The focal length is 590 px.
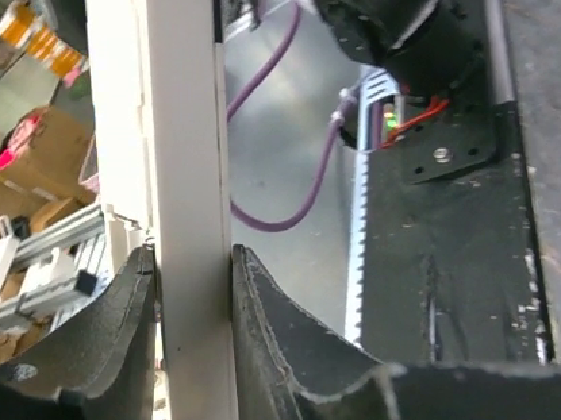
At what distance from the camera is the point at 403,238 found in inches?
16.79

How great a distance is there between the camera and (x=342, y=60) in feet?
1.94

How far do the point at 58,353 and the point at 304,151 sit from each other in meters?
0.49

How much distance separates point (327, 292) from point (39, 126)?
8.702 ft

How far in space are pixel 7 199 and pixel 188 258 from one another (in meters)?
3.34

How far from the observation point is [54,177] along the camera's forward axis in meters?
2.80

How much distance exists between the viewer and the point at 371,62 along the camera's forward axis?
0.42 metres

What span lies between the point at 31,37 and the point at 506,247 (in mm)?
4238

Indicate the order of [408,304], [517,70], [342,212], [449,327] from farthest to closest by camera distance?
1. [342,212]
2. [517,70]
3. [408,304]
4. [449,327]

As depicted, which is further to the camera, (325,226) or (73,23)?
(325,226)

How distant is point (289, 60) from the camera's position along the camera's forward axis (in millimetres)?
661

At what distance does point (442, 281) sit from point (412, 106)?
0.505ft

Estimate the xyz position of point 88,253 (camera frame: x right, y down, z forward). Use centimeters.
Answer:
(-27.1, 6.1, 79.7)

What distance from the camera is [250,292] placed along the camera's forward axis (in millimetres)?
108

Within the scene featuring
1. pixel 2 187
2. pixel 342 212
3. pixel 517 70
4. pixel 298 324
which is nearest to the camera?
pixel 298 324

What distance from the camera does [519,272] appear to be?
0.36 m

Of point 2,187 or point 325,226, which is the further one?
point 2,187

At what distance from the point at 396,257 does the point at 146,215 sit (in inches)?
12.32

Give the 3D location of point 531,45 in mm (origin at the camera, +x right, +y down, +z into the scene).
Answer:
(179, -119, 443)

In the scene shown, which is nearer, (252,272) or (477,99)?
(252,272)

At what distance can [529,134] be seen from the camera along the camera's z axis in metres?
0.41

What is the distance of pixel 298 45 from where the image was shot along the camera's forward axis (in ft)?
2.19

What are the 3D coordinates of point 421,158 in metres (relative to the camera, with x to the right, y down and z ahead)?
(0.102, -0.038, 0.448)
